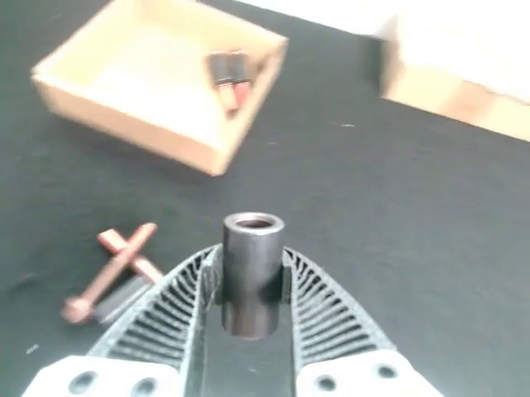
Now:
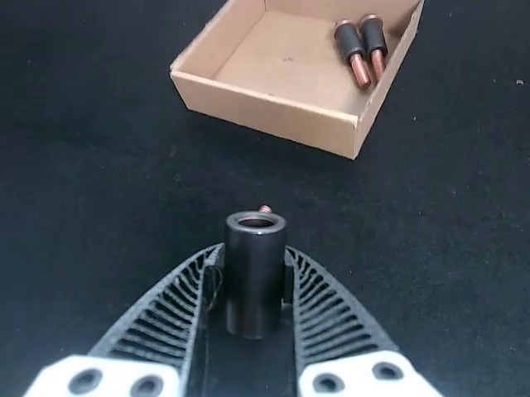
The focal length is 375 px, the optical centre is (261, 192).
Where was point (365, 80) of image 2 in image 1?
[234, 107]
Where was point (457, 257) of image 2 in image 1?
hidden
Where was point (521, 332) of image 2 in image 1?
hidden
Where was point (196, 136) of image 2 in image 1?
[63, 139]
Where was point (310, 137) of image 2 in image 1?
[182, 153]
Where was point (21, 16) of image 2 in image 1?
out of view
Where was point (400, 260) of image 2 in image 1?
hidden
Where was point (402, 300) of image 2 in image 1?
hidden
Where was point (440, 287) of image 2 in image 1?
hidden
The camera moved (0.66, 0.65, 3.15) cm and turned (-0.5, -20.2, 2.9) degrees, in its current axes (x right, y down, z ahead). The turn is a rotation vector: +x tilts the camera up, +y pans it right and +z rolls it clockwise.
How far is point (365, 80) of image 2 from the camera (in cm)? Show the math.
Match in image 1: (234, 107)
Lens distortion: small
Without the rotation = (234, 107) rotated by (0.5, 20.2, -2.9) degrees = (364, 98)
Parallax in y = 98 − 80 = 18 px
Pixels from centre = 98 − 192 = -94 px
Depth = (focal length × move down − pixels from centre × move ahead) / parallax = (375 × 0.65 − (-94) × 3.15) / 18 = (243.75 − (-296.1)) / 18 = 539.85 / 18 = 30.0 cm
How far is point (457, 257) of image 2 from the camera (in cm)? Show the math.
Match in image 1: hidden, so can't triangulate
Depth by eye ≈ 23.2 cm
